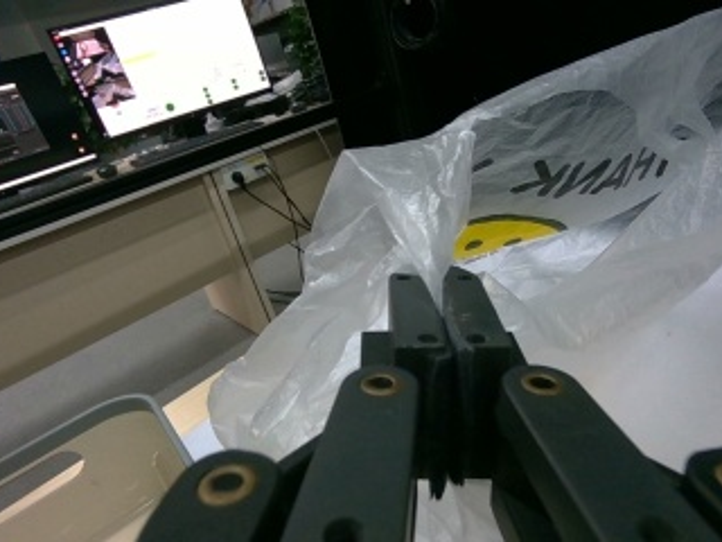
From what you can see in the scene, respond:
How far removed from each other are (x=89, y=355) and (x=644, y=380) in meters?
2.363

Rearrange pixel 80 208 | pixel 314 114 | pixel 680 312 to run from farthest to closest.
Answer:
1. pixel 314 114
2. pixel 80 208
3. pixel 680 312

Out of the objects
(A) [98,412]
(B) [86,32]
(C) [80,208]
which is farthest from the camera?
(B) [86,32]

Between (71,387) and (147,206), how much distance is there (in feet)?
3.144

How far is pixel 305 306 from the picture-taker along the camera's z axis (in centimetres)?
17.5

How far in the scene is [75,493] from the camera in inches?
13.19

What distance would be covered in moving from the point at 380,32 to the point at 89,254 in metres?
1.030

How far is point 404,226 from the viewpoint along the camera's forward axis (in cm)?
15.3

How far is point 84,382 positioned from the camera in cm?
201.0

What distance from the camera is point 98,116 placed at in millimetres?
1651

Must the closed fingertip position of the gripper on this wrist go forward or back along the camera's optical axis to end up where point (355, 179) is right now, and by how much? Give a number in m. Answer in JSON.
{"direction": "forward", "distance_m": 0.063}

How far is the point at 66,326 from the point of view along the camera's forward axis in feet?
4.766

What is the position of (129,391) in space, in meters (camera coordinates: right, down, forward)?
(-0.853, 0.448, 1.861)

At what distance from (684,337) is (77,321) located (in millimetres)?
1540

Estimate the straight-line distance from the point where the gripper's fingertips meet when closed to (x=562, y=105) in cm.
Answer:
10.8

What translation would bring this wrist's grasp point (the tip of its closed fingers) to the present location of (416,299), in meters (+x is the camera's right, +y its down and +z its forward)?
(-0.005, -0.002, -0.009)

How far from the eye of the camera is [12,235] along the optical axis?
973mm

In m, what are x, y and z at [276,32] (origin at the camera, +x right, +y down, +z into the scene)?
(-0.922, -2.627, 5.445)

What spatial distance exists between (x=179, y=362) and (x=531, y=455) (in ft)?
6.787

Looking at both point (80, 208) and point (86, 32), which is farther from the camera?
point (86, 32)

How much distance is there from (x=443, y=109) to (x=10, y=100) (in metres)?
1.323

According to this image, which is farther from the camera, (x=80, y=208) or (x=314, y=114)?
(x=314, y=114)

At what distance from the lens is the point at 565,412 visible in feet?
0.208

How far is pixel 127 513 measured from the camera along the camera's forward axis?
35.2 cm

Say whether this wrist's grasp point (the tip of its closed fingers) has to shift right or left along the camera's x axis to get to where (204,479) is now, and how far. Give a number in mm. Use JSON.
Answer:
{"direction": "left", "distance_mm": 35}

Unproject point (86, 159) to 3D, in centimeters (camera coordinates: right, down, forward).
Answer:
(-92.7, -38.0, 171.1)

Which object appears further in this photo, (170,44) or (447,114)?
(170,44)
